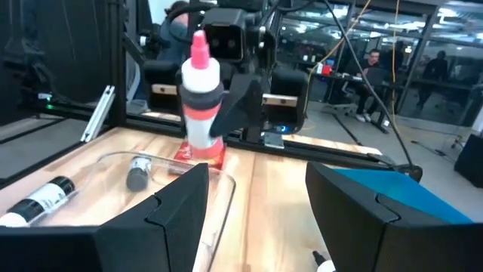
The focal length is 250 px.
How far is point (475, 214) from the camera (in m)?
2.10
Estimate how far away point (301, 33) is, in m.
4.07
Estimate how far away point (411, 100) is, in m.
4.12
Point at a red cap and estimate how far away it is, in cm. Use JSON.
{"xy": [200, 48], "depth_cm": 16.5}
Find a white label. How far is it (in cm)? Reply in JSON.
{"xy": [49, 196], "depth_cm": 32.6}
